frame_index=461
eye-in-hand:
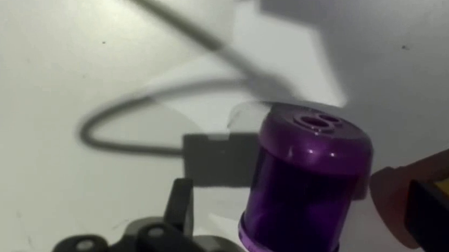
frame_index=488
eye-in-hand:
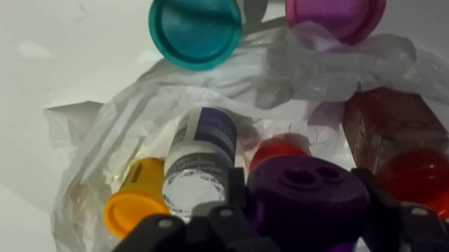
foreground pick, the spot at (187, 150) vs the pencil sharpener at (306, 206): The pencil sharpener at (306, 206)
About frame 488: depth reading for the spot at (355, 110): 10.4 inches
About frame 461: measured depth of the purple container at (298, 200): 6.3 inches
